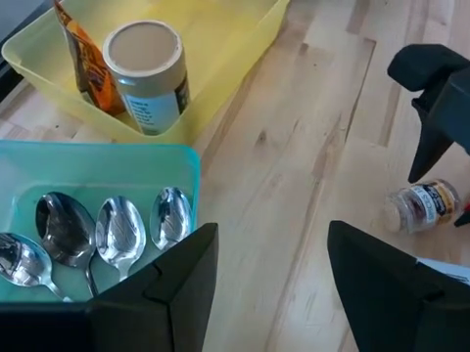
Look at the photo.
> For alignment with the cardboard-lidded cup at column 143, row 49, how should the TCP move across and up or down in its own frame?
8.6 centimetres left, then 6.6 centimetres up
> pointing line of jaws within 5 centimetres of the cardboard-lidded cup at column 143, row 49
no
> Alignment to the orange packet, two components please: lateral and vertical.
14.5 centimetres left, then 4.5 centimetres up
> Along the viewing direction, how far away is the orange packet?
approx. 27.9 centimetres
